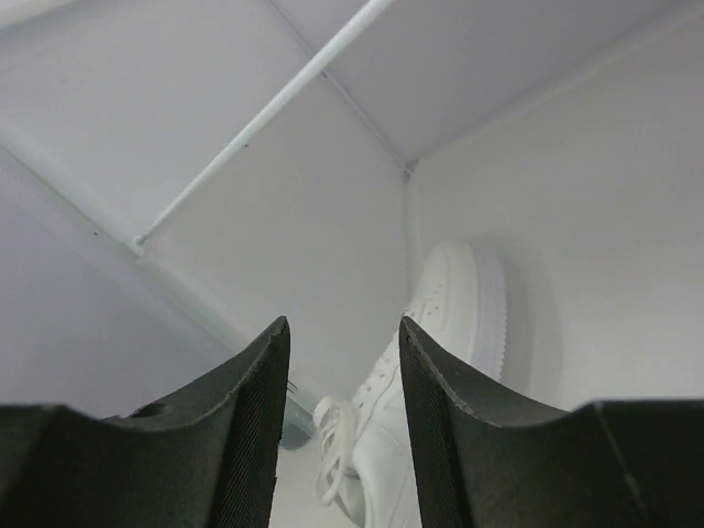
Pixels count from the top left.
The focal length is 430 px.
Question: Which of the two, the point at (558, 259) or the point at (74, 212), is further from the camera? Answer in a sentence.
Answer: Seen from the camera, of the point at (558, 259) and the point at (74, 212) the further one is the point at (558, 259).

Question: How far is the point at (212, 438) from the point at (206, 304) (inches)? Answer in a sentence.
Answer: Going straight from the point at (212, 438) to the point at (206, 304) covers 10.5 inches.

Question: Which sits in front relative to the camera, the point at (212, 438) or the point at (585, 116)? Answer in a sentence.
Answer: Of the point at (212, 438) and the point at (585, 116), the camera is closer to the point at (212, 438).

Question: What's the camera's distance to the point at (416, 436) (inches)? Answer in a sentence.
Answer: The range from the camera to the point at (416, 436) is 4.4 inches.

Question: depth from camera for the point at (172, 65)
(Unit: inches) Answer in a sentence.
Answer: The point at (172, 65) lies at roughly 14.2 inches from the camera.

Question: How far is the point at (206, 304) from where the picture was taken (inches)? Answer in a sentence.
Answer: From the lens, the point at (206, 304) is about 12.4 inches away.

